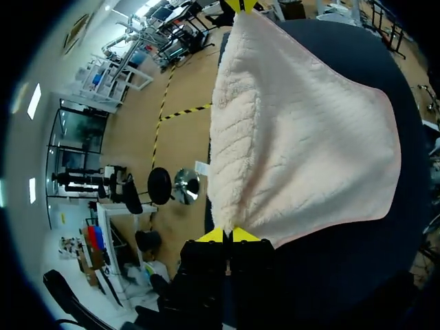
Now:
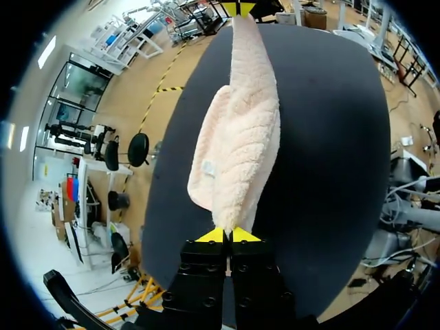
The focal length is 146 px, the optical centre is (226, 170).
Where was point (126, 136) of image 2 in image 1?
[140, 173]
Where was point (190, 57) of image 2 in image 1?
[183, 78]
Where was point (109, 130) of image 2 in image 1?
[120, 170]
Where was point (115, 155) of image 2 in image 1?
[134, 195]
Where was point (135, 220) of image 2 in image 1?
[171, 257]
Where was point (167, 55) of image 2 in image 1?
[158, 82]
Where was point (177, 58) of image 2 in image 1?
[170, 82]
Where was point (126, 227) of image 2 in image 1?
[162, 264]
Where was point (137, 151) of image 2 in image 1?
[157, 187]
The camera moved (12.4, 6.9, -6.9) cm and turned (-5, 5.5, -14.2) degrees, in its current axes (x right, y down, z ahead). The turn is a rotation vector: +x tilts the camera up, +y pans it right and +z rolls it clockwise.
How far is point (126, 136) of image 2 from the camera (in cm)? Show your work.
Match in image 1: (140, 173)
Lens distortion: too large to triangulate
Estimated depth ≈ 174.6 cm
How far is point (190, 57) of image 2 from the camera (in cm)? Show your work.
Match in image 1: (183, 78)
Lens distortion: too large to triangulate
Estimated depth ≈ 146.7 cm
